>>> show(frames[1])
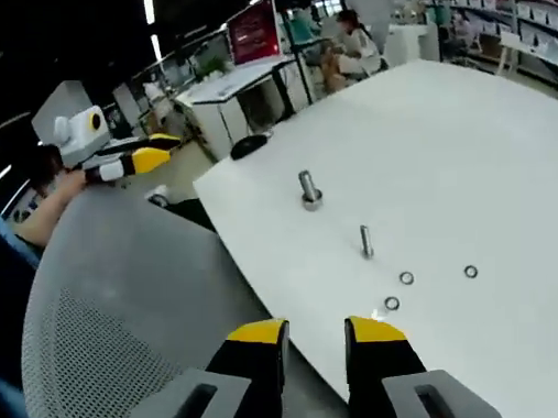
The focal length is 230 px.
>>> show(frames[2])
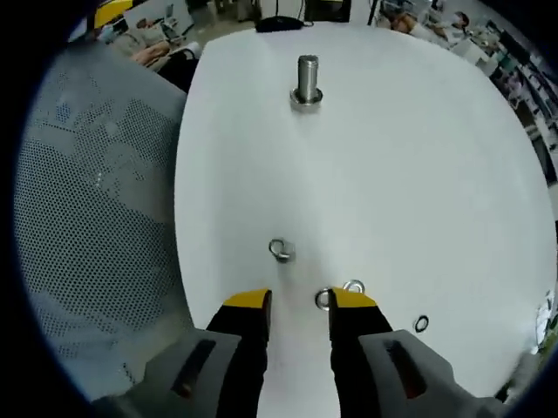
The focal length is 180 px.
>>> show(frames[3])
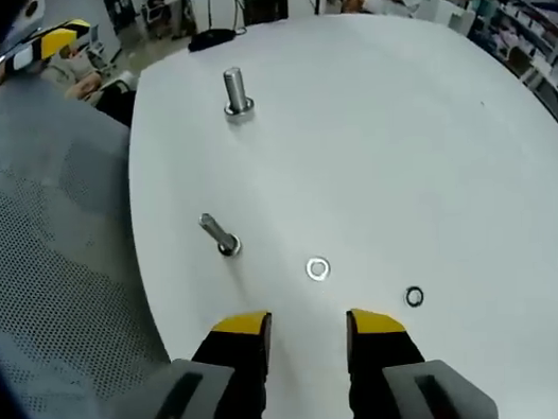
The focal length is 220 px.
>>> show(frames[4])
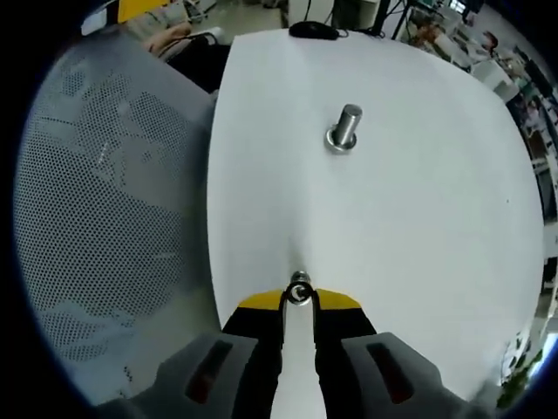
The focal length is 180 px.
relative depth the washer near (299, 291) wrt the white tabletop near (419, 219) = -73 millimetres
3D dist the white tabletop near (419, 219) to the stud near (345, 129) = 149 millimetres
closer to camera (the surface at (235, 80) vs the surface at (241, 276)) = the surface at (241, 276)
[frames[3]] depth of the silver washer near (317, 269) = 177 millimetres
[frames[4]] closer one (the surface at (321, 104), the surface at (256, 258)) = the surface at (256, 258)
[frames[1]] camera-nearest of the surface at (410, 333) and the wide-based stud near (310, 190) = the surface at (410, 333)
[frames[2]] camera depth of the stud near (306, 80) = 155 millimetres
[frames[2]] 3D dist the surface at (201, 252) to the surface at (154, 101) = 233 millimetres
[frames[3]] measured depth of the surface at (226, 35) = 395 millimetres
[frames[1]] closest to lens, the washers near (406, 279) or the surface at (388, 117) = the washers near (406, 279)
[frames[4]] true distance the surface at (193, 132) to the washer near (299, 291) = 243 millimetres
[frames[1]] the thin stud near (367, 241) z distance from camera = 266 millimetres
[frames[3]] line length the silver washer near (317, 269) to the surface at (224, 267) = 79 millimetres
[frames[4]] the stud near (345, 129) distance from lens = 174 millimetres
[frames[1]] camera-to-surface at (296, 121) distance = 681 millimetres
